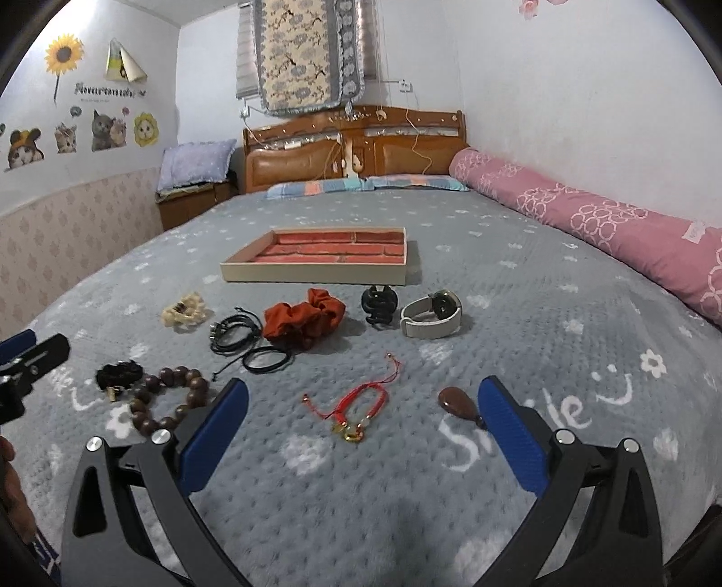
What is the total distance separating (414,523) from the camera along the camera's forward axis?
0.408 ft

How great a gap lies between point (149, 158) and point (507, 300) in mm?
2501

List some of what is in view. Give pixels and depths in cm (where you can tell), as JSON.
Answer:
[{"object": "red string bracelet", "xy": [356, 406]}, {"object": "watch", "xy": [430, 313], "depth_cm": 35.4}, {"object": "black hair clip", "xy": [379, 304], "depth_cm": 32.7}, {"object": "brown pendant", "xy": [456, 404], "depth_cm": 20.3}]

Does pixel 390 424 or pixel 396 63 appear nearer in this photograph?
pixel 390 424

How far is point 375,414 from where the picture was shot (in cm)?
21.0

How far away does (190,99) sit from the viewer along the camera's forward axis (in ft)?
5.537

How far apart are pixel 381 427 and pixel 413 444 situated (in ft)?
0.095

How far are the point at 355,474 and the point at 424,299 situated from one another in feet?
0.760

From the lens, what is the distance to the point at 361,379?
24.9 cm

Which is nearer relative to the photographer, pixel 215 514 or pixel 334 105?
pixel 215 514

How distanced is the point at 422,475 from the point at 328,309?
0.677ft

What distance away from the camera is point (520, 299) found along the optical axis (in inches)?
14.23

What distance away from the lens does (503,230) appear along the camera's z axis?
2.322 feet

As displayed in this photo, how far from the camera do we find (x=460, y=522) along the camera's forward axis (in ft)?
0.391

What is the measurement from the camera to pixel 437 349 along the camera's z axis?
0.925 ft

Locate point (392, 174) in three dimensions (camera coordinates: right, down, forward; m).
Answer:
(0.222, -0.895, 1.912)

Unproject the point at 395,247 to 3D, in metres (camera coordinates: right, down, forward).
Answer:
(0.071, -0.105, 0.591)
